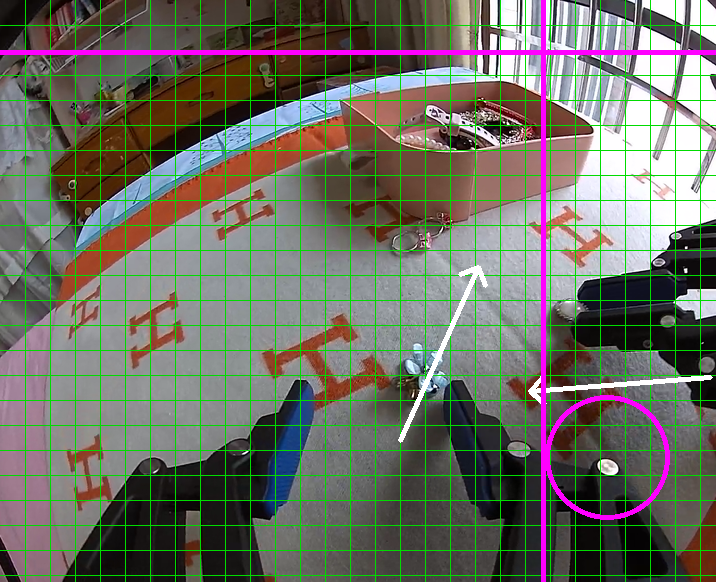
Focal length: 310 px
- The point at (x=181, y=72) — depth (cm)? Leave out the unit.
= 75.8
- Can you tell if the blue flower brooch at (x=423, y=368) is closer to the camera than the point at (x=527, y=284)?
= yes
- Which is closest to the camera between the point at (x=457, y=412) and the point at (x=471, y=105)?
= point at (x=457, y=412)
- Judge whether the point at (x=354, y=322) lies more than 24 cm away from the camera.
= no
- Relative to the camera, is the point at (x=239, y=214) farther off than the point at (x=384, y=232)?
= yes
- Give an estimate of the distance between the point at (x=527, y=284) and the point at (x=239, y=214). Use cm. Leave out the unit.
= 20.3
